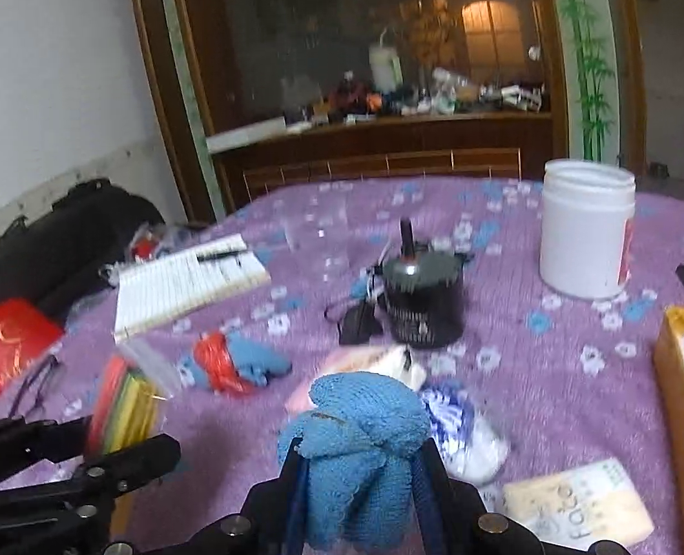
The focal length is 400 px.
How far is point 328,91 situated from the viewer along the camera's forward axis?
139.4cm

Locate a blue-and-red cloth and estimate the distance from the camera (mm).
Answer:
[233, 365], 268 mm

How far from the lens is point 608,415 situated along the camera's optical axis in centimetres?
18.4

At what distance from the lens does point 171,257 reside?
1.799 feet

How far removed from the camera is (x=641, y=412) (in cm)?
17.9

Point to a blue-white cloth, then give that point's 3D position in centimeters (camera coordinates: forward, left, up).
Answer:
(462, 426), at (17.9, -5.9, -7.2)

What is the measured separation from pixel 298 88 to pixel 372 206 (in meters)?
1.08

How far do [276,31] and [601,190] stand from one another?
1491 mm

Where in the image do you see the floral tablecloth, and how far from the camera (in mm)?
(542, 368), 231 mm

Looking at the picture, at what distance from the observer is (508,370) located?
23.8 cm

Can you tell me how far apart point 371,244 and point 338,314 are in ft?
0.50

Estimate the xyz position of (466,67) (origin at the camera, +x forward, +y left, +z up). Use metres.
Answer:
(1.131, -0.388, 0.707)

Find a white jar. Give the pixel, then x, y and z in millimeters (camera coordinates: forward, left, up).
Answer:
(588, 225), at (271, -193, 49)

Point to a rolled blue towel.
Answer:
(359,452)

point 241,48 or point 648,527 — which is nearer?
point 648,527

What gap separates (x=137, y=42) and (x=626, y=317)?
2103mm

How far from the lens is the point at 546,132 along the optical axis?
1.00m

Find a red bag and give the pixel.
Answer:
(6,348)

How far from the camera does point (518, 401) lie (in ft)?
0.69

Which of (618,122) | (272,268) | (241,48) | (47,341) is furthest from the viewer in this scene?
(241,48)

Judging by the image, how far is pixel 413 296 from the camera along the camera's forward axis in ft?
0.86

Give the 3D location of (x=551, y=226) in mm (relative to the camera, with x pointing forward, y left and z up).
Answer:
(302, -175, 49)

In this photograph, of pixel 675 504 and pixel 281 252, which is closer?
pixel 675 504
